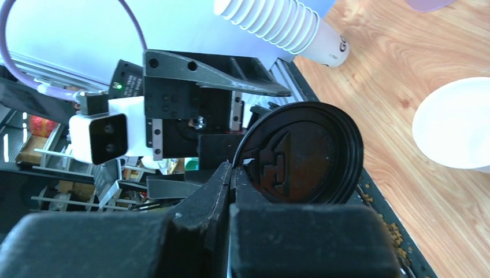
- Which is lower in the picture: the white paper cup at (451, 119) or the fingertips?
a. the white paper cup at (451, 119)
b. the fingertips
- b
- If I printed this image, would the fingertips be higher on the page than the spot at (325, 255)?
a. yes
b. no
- a
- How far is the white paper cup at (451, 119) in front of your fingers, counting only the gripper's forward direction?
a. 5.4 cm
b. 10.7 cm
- b
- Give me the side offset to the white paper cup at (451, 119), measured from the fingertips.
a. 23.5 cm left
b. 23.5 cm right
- b
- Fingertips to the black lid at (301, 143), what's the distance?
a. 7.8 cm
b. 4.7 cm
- b
